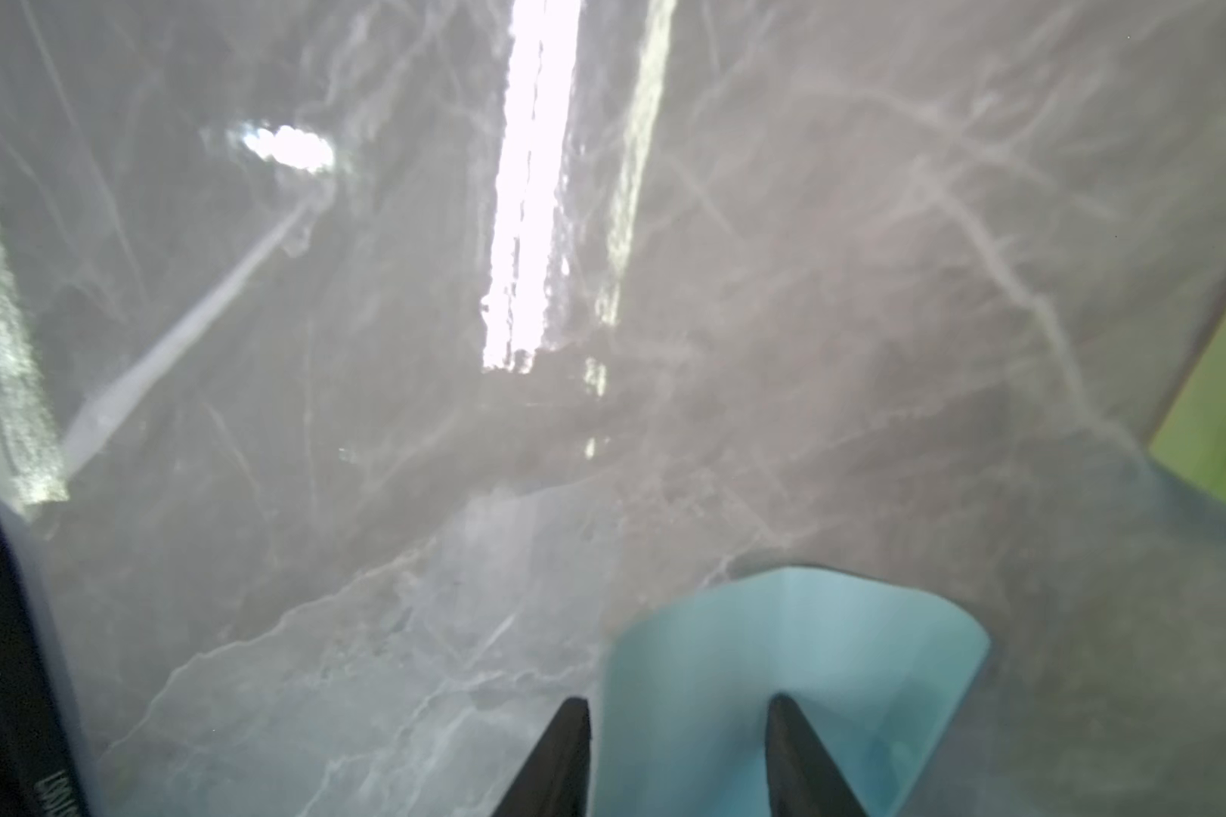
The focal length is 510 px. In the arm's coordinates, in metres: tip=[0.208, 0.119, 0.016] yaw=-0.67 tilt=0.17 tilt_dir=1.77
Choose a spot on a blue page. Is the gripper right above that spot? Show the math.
Blue page: pixel (795, 658)
Going straight down, the gripper lands at: (687, 694)
Offset right in the picture ≈ 0.020 m
Offset up in the picture ≈ 0.012 m
Picture right, in the arm's axes = (cos(yaw), sin(yaw)) = (cos(-0.67), sin(-0.67)) = (0.784, -0.621)
Picture up, in the arm's axes = (-sin(yaw), cos(yaw)) = (0.621, 0.784)
Move = offset right × picture right + offset up × picture up = 0.020 × (0.784, -0.621) + 0.012 × (0.621, 0.784) = (0.023, -0.003) m
Goal = tip + move = (0.208, 0.119) + (0.023, -0.003) = (0.231, 0.116) m
Length of the move = √(0.023² + (-0.003)²) = 0.023 m
Lined up (within 0.02 m)? 0.023 ≥ 0.02, so no
